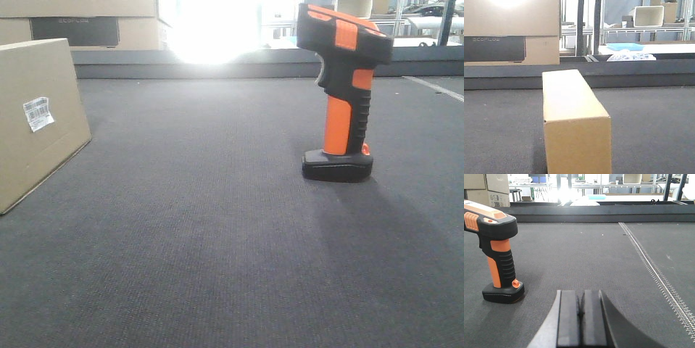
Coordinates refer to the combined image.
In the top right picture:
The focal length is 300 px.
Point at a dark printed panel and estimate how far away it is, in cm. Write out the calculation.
Pixel: (486, 49)
Edge pixels: (486, 36), (486, 60)
Size in pixels = 60 - 36 = 24 px
Actual size ~ 7.4 cm
Depth = focal length * actual size / size in pixels = 300 * 7.4 / 24 = 92.5 cm
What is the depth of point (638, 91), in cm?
91.3
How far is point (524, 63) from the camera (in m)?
0.963
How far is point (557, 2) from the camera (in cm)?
92.6
